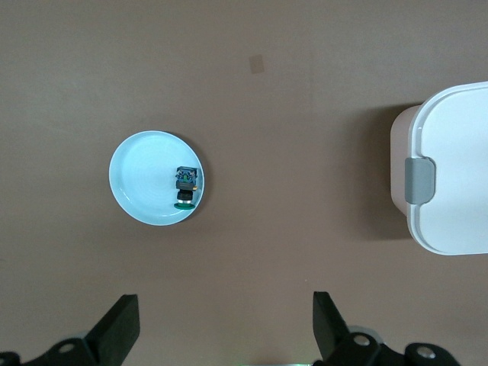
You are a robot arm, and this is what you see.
Is the box located at [454, 168] found on the right side of the jaws from the camera's view? Return a boolean.
True
What's the range from the camera to the box located at [454, 168], in cm? Tell me briefly.
39.2cm or so.
